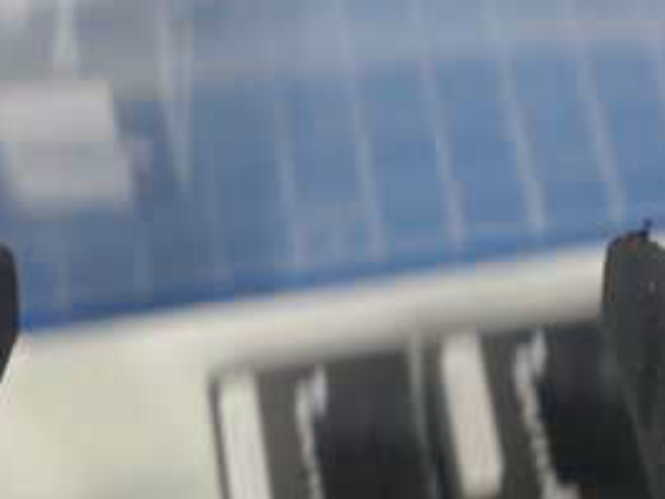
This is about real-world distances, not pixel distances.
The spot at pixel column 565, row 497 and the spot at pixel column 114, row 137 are 13.3 centimeters apart.
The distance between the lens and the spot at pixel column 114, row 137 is 38.4 centimeters.
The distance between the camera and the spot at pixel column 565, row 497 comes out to 34.6 centimeters.
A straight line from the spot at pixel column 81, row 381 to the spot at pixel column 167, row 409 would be 2.2 centimeters long.
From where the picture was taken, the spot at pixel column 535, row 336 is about 36.9 centimeters away.
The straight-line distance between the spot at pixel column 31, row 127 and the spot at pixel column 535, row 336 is 12.5 centimeters.
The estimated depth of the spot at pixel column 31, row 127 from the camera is 37.6 centimeters.
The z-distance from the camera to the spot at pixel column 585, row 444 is 35.2 centimeters.
